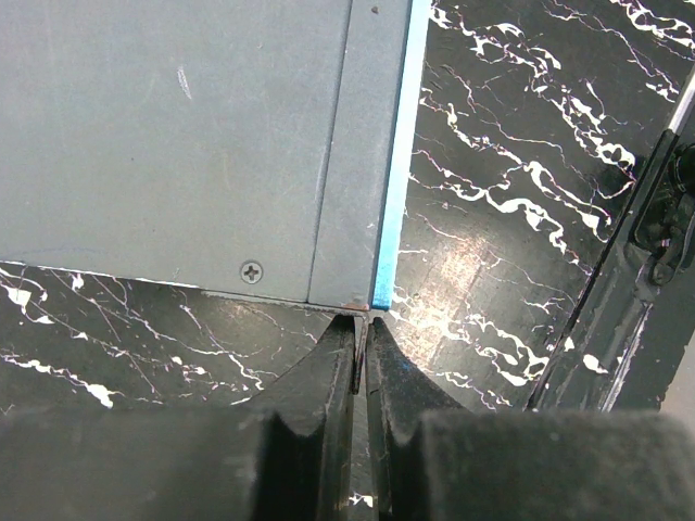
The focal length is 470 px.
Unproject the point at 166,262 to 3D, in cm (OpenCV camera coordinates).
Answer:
(-4.4, 0.0, 11.5)

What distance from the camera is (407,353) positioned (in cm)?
43.6

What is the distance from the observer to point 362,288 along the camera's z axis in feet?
0.37

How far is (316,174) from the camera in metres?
0.12

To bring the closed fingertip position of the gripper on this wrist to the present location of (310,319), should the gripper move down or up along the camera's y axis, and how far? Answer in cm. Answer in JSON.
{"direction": "down", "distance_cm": 3.5}

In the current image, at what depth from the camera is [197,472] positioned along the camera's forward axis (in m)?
0.03

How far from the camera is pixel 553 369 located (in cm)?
44.8

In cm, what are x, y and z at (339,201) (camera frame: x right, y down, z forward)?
(-0.2, -1.4, 11.5)

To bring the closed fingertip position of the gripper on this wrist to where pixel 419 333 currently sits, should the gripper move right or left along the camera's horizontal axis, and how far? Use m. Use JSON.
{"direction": "right", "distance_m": 0.064}

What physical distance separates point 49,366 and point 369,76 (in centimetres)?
41.2

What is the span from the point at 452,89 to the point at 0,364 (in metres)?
0.48

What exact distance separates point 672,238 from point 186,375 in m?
0.49

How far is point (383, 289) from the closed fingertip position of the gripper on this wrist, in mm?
38

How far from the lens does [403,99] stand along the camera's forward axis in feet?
0.38

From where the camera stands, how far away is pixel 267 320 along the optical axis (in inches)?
16.79

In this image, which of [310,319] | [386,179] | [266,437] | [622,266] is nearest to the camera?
[266,437]

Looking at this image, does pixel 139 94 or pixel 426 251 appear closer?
pixel 139 94

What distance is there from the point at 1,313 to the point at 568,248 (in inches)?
20.53

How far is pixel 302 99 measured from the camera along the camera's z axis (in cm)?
11.7

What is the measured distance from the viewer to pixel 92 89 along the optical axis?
119mm

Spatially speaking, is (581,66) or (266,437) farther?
(581,66)

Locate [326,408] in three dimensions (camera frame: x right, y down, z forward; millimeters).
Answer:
(-3, 23, 74)

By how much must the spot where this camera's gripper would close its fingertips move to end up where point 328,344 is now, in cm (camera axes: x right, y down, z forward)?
(-0.8, 0.1, -3.6)

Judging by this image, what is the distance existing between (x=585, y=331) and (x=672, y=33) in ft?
1.12

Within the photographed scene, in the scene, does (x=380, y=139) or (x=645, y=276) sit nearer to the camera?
(x=380, y=139)

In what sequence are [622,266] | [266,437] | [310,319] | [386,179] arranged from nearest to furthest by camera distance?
[266,437]
[386,179]
[310,319]
[622,266]
